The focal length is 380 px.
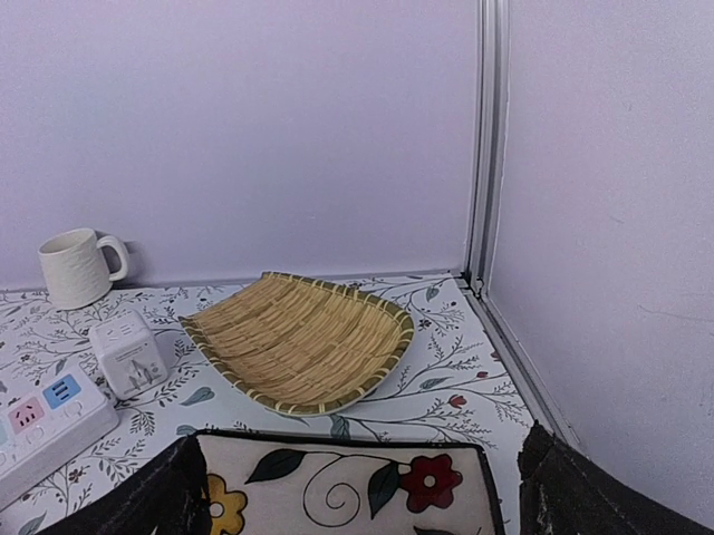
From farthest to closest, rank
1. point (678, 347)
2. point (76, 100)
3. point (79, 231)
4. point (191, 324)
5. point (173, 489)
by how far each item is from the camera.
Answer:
point (79, 231)
point (76, 100)
point (191, 324)
point (678, 347)
point (173, 489)

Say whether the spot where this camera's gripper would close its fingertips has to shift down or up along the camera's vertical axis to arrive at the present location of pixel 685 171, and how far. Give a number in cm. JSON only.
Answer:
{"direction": "up", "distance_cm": 10.9}

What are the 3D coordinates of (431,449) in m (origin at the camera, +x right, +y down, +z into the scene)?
(0.049, 0.124, 0.233)

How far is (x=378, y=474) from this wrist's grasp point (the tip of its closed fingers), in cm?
15.3

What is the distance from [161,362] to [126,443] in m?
0.081

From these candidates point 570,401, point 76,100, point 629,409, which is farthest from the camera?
point 76,100

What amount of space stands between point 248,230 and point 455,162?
282mm

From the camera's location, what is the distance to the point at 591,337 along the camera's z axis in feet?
0.897

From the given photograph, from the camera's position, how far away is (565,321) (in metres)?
0.316

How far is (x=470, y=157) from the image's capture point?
0.461 m

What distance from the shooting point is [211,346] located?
0.316 metres

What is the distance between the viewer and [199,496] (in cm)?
8.5

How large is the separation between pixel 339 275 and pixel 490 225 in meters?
0.212

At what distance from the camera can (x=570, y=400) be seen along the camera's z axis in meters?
0.298

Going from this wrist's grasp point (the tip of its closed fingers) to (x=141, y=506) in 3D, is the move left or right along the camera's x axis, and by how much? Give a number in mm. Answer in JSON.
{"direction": "left", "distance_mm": 47}

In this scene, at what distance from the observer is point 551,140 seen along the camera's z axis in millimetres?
318

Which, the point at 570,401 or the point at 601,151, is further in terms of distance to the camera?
the point at 570,401

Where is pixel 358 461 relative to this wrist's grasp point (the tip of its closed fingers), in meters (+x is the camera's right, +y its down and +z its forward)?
(-0.002, 0.077, 0.135)

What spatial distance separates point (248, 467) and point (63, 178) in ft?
1.570

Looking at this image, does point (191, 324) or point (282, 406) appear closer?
point (282, 406)

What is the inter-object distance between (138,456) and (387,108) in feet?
1.432

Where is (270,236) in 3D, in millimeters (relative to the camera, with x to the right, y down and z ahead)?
(-116, -38, 491)

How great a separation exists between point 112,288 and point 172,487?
1.666ft

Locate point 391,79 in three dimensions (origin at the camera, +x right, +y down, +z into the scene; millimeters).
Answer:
(38, -218, 411)

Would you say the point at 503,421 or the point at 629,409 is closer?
the point at 629,409

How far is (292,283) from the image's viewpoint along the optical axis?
41.3 centimetres

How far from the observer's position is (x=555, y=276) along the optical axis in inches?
13.20
